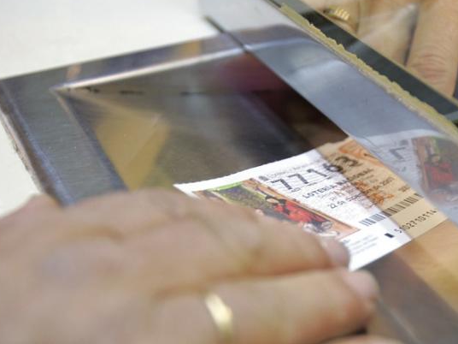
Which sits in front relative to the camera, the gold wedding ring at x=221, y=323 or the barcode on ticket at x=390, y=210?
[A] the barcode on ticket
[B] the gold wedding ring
B
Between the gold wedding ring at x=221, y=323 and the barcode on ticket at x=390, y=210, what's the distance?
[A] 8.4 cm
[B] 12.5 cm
B
